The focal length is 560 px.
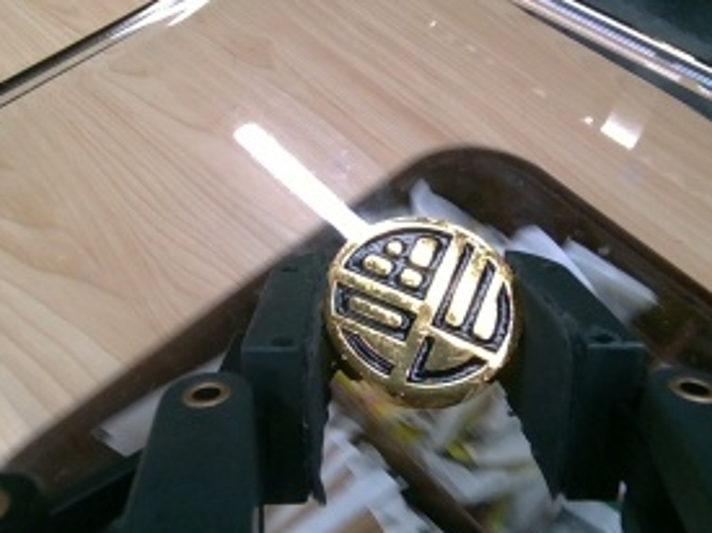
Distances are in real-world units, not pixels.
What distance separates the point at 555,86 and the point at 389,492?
0.290 meters

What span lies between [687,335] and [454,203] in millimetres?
111

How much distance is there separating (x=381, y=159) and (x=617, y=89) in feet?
0.572

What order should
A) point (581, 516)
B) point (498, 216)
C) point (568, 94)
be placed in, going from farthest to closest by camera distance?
point (568, 94) → point (498, 216) → point (581, 516)

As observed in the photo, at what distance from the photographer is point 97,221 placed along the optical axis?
291 mm

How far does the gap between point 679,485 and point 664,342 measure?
0.191 m

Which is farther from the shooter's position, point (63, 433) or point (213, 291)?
point (213, 291)

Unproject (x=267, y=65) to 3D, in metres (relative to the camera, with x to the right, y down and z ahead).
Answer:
(-0.056, -0.129, 0.360)

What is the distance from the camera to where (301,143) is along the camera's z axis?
32.7 centimetres

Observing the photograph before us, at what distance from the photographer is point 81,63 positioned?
13.83 inches

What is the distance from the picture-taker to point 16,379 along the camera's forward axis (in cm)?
24.6

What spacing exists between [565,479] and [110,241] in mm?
262

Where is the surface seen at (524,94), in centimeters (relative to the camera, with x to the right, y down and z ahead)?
(11.0, -11.2, 36.1)

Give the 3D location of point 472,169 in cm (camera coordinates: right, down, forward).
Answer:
(5.2, -4.3, 25.0)

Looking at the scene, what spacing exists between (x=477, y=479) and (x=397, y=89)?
0.818 ft

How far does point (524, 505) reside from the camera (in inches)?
7.50

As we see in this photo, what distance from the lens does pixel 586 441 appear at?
0.075m

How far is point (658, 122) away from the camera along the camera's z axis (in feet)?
1.161

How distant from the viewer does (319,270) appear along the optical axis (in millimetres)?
98

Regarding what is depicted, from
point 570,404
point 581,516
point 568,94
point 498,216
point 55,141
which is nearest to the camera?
point 570,404

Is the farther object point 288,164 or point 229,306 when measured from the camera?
point 288,164

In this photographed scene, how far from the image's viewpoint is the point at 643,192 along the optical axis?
0.324 meters

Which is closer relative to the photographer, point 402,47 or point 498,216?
point 498,216
